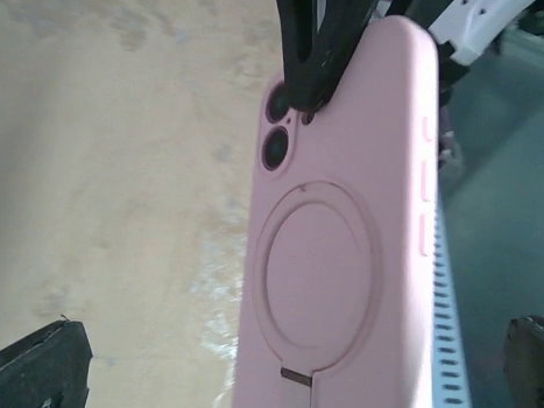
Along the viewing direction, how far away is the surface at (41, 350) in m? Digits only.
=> 0.082
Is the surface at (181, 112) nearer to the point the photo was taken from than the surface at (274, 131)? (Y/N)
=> N
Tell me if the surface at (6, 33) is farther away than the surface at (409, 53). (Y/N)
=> Y
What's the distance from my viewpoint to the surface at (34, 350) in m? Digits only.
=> 0.081
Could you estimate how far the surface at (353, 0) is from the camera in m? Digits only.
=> 0.127
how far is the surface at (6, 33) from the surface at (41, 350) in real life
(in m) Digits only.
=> 0.453
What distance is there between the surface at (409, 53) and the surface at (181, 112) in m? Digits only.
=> 0.368
